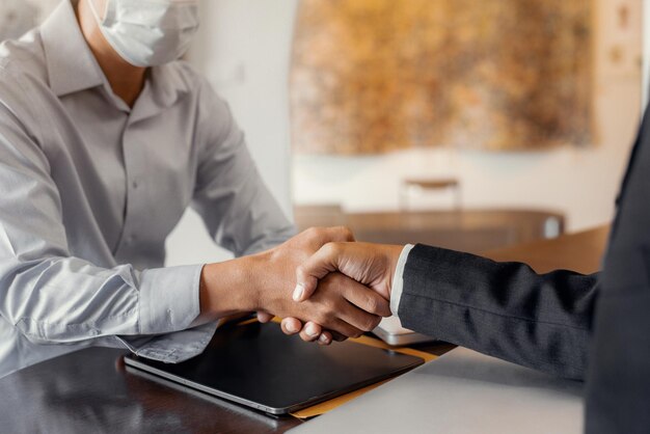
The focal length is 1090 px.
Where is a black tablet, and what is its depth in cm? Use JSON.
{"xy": [278, 368], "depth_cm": 121.5}
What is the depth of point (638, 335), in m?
0.855
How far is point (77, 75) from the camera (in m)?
1.600
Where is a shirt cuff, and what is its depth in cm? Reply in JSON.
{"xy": [399, 279], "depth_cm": 122.6}
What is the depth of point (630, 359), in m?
0.855
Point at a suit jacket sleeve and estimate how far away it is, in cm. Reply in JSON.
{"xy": [500, 307], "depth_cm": 118.7}
